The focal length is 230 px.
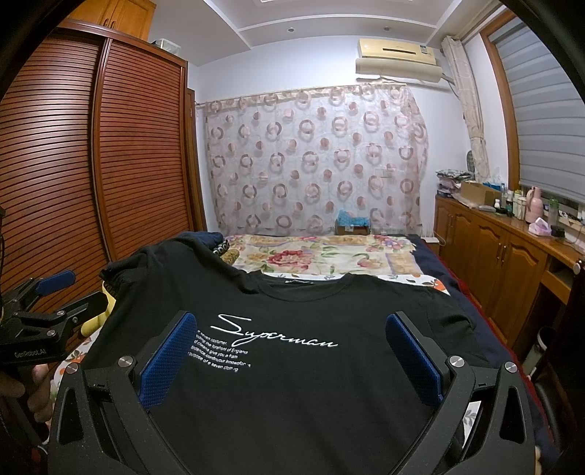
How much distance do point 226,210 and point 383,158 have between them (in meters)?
1.75

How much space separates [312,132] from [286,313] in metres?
2.04

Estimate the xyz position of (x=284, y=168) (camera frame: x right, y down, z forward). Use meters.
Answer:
(-0.088, -0.789, 2.197)

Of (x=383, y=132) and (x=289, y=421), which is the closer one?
(x=289, y=421)

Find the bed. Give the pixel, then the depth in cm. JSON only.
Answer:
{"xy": [322, 255], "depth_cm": 130.5}

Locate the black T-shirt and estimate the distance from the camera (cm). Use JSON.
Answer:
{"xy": [310, 384], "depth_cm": 25.0}

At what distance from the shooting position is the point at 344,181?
211.1 centimetres

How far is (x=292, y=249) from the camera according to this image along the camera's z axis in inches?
56.13

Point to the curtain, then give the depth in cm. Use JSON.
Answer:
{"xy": [310, 161], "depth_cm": 211.8}

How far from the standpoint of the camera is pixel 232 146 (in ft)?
7.23

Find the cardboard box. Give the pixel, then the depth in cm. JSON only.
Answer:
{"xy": [353, 228], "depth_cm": 201.8}

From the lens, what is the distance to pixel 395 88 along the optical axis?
1638 millimetres

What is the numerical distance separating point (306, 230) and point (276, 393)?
7.077ft

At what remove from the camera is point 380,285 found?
18.08 inches

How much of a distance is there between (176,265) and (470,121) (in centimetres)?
237.3

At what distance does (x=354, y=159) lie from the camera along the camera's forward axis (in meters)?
2.02

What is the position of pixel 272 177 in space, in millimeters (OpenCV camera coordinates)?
(-213, -719, 2255)

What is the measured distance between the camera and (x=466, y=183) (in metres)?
1.38

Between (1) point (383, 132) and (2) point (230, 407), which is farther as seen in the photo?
(1) point (383, 132)

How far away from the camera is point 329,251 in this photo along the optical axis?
134.7cm

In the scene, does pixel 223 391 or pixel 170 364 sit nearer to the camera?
pixel 170 364
